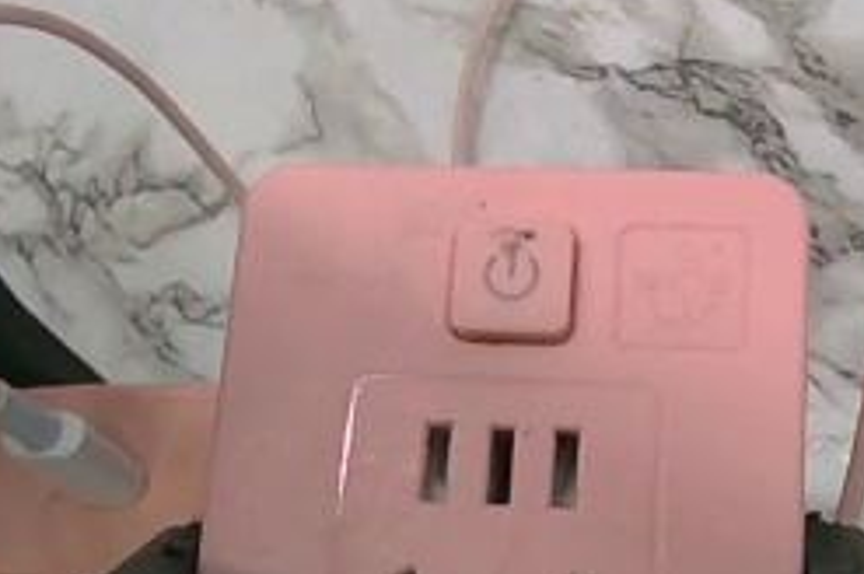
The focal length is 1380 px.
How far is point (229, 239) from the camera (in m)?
0.310
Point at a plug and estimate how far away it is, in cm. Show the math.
Pixel: (505, 505)
Edge pixels: (216, 445), (803, 476)
Apparent span = sqrt((803 - 216)^2 + (476 - 445)^2) = 588 px
Physical span: about 5.7 cm
Distance = focal length * physical span / apparent span = 1380 * 5.7 / 588 = 13.4 cm
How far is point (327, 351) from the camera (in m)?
0.138
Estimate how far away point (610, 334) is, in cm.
13.6
